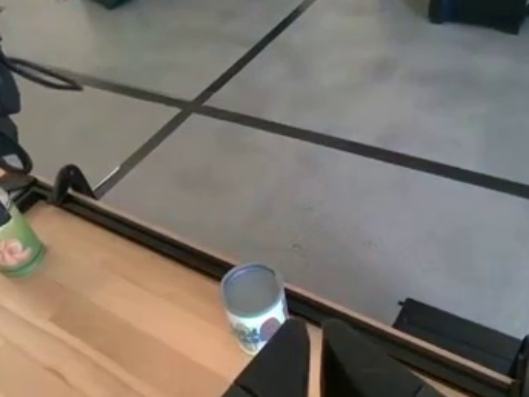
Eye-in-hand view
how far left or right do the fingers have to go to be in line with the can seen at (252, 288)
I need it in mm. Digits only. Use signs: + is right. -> -23
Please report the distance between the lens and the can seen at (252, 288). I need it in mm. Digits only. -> 497
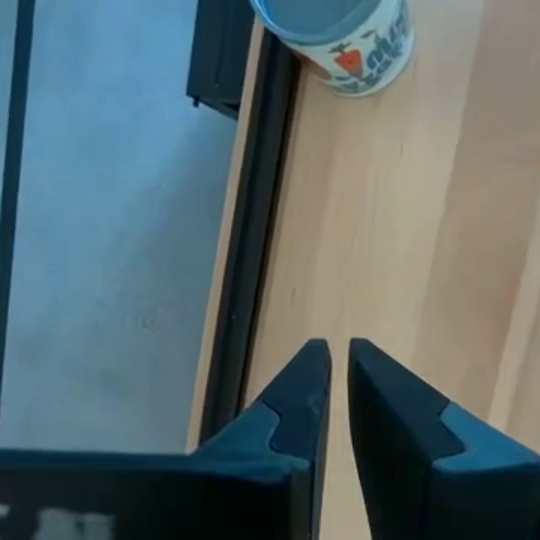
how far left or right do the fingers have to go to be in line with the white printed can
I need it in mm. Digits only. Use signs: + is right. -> 22
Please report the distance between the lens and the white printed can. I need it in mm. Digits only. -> 234
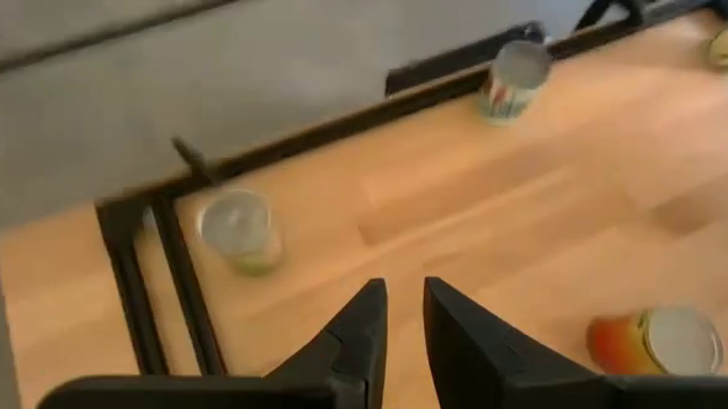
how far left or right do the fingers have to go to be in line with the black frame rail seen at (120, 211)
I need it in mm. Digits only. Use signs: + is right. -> -284
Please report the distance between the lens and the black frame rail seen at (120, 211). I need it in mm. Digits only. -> 445
